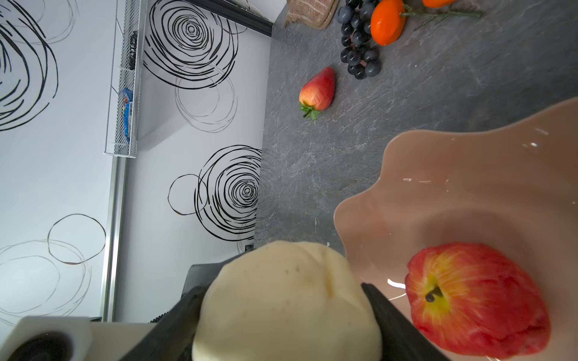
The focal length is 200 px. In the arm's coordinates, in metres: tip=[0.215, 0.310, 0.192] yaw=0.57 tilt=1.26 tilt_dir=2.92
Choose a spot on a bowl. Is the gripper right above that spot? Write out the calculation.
Bowl: at (468, 175)
Spot straight below the gripper: (424, 276)
Error right in the picture ≈ 0.026 m
Error up in the picture ≈ 0.065 m
Picture right, in the arm's axes = (cos(yaw), sin(yaw)) = (cos(0.57), sin(0.57)) = (0.842, 0.540)
Picture up, in the arm's axes = (-sin(yaw), cos(yaw)) = (-0.540, 0.842)
Move = error right × picture right + error up × picture up = 0.026 × (0.842, 0.540) + 0.065 × (-0.540, 0.842) = (-0.013, 0.069) m
New position = tip + move = (0.215, 0.310) + (-0.013, 0.069) = (0.202, 0.379) m
Length of the move = √((-0.013)² + 0.069²) = 0.070 m
Lined up (within 0.02 m)? 0.070 ≥ 0.02, so no
